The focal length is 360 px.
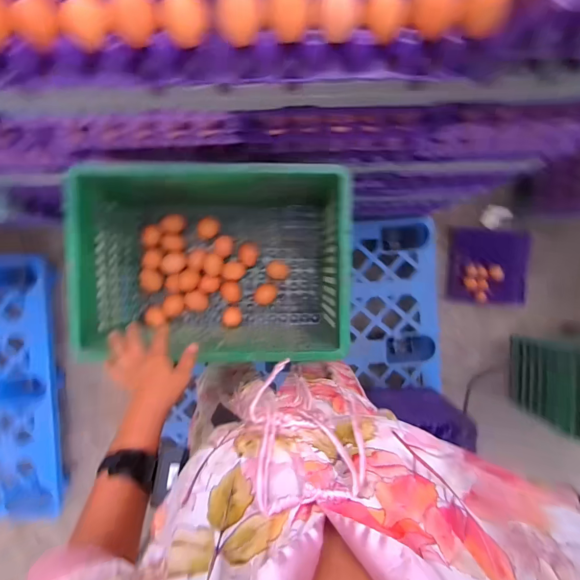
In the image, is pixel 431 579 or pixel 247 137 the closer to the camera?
pixel 431 579

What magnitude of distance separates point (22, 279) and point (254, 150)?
1240 millimetres

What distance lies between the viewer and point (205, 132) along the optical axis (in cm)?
54.5

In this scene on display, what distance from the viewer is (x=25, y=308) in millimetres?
1379

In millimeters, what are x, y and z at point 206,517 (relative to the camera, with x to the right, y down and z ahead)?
(-58, 158, 253)

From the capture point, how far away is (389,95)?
0.458 meters

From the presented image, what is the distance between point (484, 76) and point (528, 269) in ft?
4.255

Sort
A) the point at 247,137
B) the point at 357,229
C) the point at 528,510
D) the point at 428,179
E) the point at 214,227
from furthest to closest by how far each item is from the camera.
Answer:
1. the point at 357,229
2. the point at 428,179
3. the point at 214,227
4. the point at 247,137
5. the point at 528,510

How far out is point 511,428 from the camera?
1317 mm

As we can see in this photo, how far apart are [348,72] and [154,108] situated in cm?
24.0

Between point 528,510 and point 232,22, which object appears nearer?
point 528,510

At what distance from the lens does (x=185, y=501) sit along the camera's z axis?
27.0cm

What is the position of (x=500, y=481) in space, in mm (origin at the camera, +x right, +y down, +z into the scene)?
(143, 130, 248)

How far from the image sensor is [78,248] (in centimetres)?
58.4

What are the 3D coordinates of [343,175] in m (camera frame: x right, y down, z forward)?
(0.082, -0.176, 0.557)

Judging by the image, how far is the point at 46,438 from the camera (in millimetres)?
1383

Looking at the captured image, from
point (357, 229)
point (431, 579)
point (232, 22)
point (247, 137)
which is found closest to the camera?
point (431, 579)

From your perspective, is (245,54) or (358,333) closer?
(245,54)

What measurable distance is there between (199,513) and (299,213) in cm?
64.1

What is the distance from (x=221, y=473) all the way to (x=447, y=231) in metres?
1.413

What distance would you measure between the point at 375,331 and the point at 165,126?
1.068 meters

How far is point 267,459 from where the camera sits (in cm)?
29.1

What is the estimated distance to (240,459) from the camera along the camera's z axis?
0.297 meters
